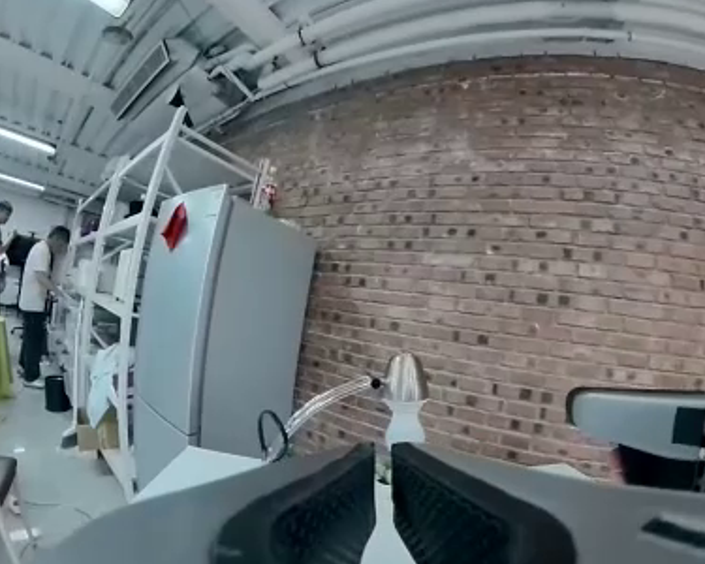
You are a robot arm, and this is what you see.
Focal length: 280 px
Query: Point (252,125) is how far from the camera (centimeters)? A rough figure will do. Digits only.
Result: 205
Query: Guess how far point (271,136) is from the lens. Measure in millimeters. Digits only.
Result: 1886
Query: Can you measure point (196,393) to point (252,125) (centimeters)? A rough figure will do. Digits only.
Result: 200
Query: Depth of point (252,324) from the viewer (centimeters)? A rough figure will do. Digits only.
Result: 108
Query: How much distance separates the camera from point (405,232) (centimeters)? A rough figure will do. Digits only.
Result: 124
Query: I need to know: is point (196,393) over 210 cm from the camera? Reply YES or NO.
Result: NO
